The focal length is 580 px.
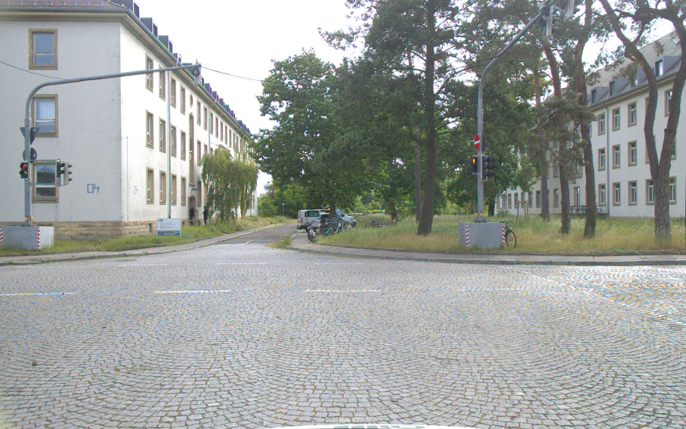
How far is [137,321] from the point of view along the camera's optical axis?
8.36 m

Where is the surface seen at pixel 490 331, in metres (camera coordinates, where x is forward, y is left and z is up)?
(7.51, -1.85, -1.49)

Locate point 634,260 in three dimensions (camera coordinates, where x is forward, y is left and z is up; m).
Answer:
(18.07, -8.96, -1.46)

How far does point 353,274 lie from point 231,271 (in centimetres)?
324

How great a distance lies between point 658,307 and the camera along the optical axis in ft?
30.8

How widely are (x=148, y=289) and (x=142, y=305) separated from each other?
2.02 meters

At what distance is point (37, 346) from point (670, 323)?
8222 millimetres

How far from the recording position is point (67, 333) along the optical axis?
7.51 metres

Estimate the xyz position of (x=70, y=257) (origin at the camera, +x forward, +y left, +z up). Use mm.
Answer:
(21403, 10305, -1651)

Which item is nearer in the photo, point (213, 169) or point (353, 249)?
point (353, 249)

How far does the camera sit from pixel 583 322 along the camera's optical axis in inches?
320

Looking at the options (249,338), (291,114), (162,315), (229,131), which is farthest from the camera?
(229,131)

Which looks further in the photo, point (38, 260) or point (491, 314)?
point (38, 260)

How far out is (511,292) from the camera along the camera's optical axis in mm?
10980

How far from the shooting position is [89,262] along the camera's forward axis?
18865 millimetres

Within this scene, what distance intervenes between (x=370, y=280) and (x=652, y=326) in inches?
242

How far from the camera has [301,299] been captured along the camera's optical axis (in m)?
10.1

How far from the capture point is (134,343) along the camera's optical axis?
683cm

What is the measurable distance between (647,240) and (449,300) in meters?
14.0

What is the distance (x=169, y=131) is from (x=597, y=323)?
3815 cm

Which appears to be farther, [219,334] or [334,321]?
[334,321]

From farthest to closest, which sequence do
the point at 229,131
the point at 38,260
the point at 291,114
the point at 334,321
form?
the point at 229,131 → the point at 291,114 → the point at 38,260 → the point at 334,321

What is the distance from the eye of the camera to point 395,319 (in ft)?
27.5
